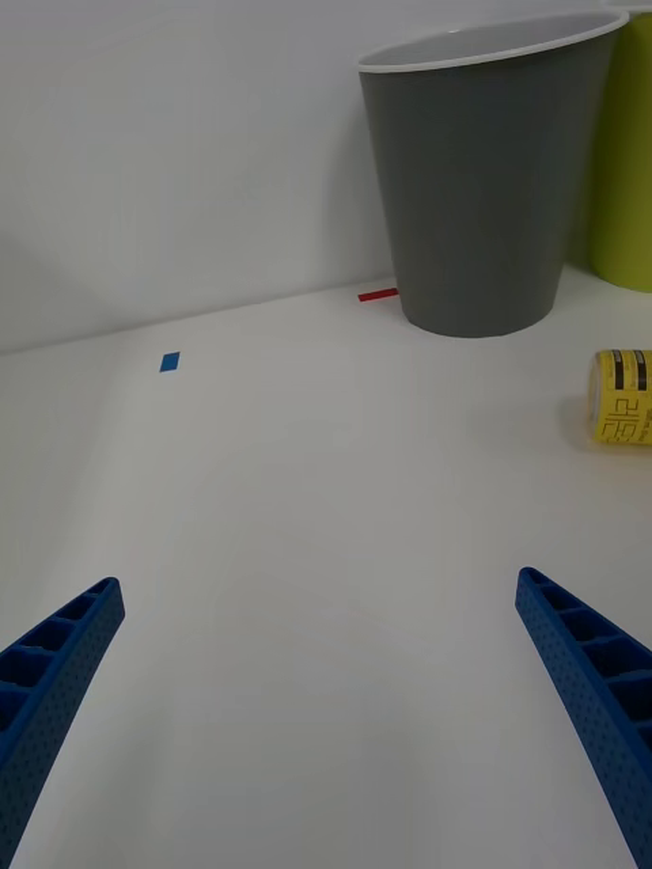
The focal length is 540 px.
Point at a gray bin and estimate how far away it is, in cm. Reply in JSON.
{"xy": [477, 192], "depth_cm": 41.6}
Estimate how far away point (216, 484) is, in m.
0.42
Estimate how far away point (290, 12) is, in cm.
47.7
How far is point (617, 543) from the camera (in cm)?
31.4
